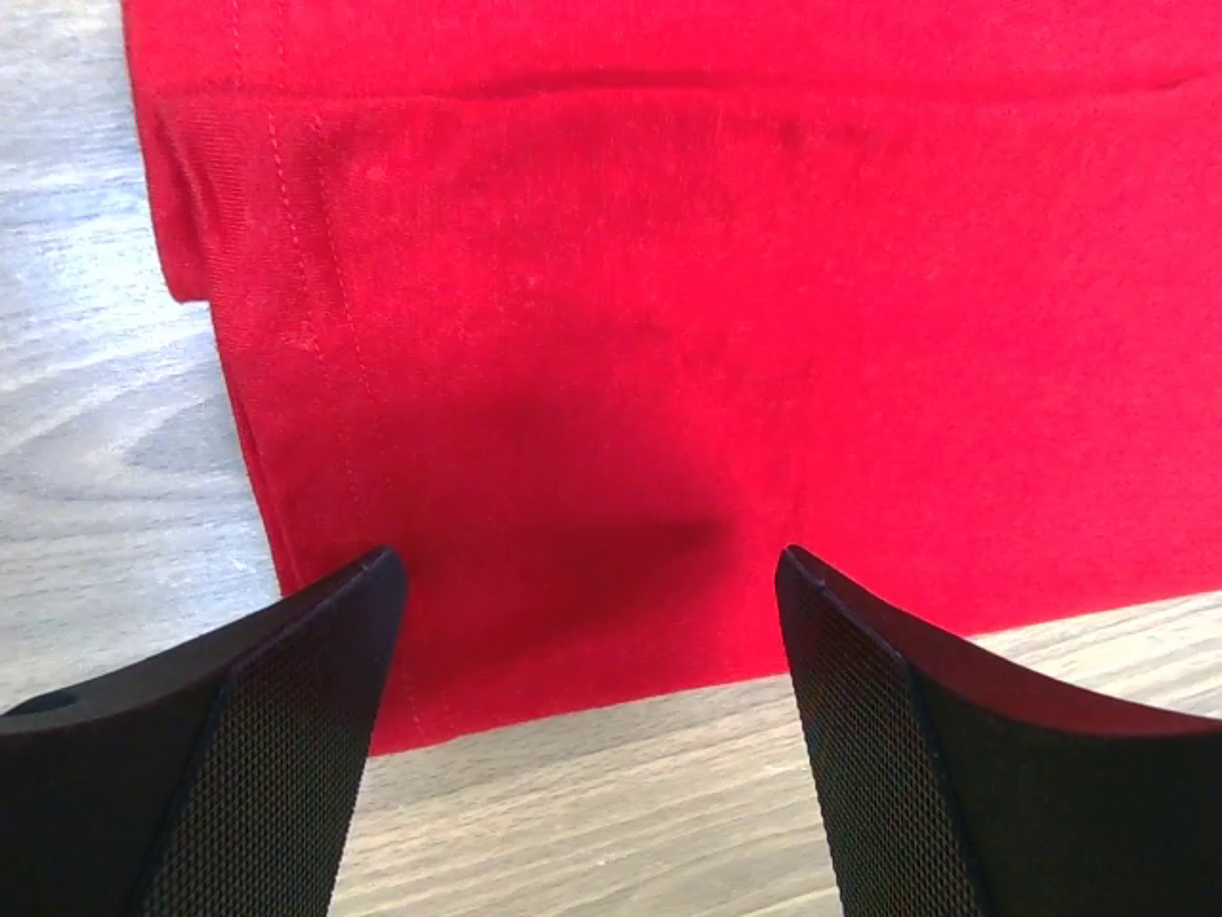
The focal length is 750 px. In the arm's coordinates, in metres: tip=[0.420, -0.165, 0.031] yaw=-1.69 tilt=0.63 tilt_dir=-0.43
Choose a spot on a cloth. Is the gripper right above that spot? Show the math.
Cloth: pixel (608, 300)
Going straight down, the gripper lands at: (577, 547)
Offset right in the picture ≈ 0.006 m
Offset up in the picture ≈ 0.050 m
Picture right, in the arm's axes = (cos(yaw), sin(yaw)) = (cos(-1.69), sin(-1.69)) = (-0.119, -0.993)
Picture up, in the arm's axes = (-sin(yaw), cos(yaw)) = (0.993, -0.119)
Move = offset right × picture right + offset up × picture up = 0.006 × (-0.119, -0.993) + 0.050 × (0.993, -0.119) = (0.049, -0.012) m
Target = tip + move = (0.420, -0.165) + (0.049, -0.012) = (0.469, -0.177) m
Length of the move = √(0.049² + (-0.012)²) = 0.050 m
Lined up (within 0.02 m)? 0.050 ≥ 0.02, so no
